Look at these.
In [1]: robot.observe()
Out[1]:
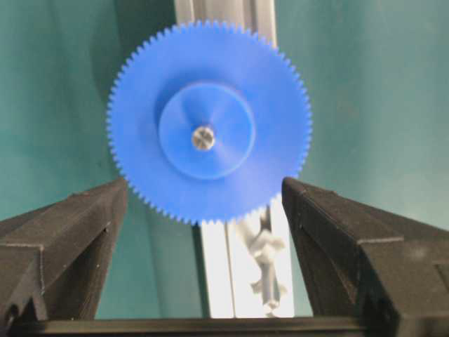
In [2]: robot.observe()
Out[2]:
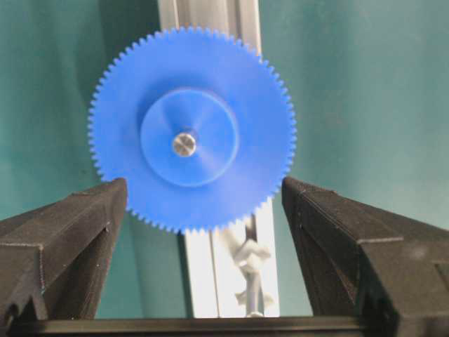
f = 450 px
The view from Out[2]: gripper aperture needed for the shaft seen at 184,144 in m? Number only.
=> 0.012
